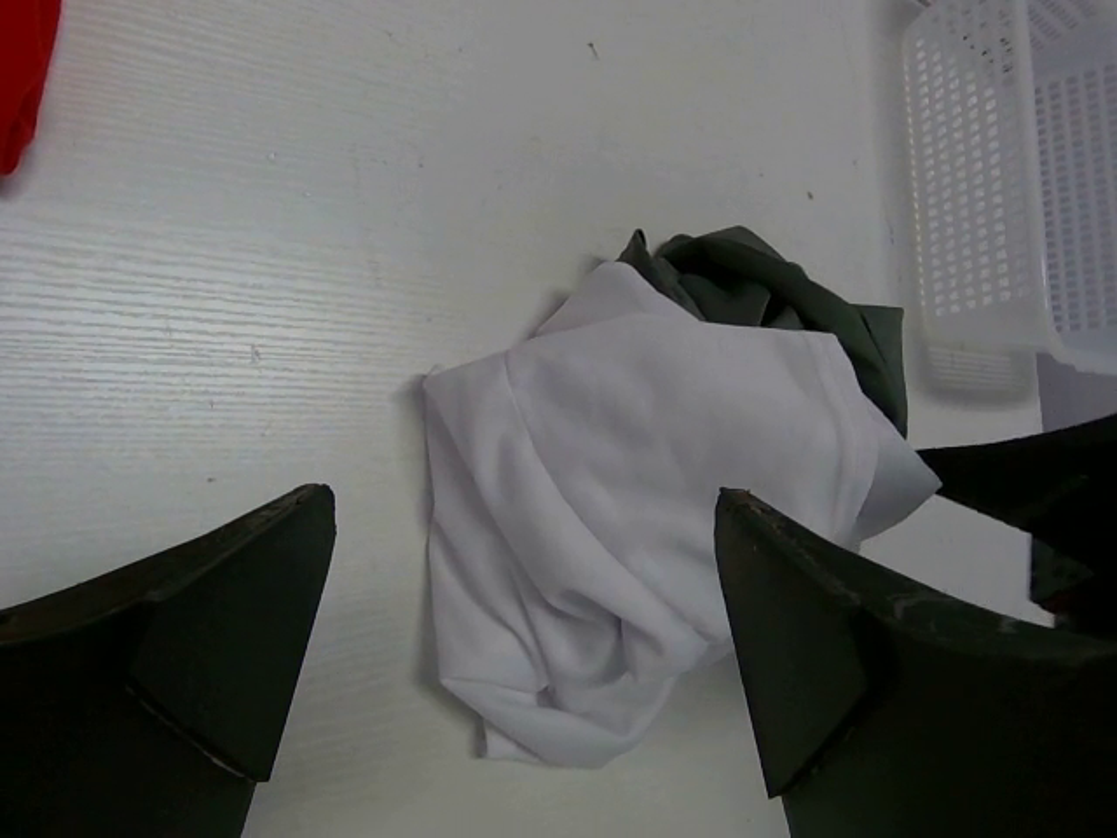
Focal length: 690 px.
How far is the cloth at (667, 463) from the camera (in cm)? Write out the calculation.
Physical size ≈ 21.0 cm
Edge pixels: (435, 629), (836, 343)
Apparent size = √((836 - 435)² + (629 - 343)²) = 493 px
Distance = focal length · physical size / apparent size = 690 · 21.0 / 493 = 29.4 cm
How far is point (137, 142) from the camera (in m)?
0.254
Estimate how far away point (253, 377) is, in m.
0.274
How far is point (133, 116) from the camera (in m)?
0.255
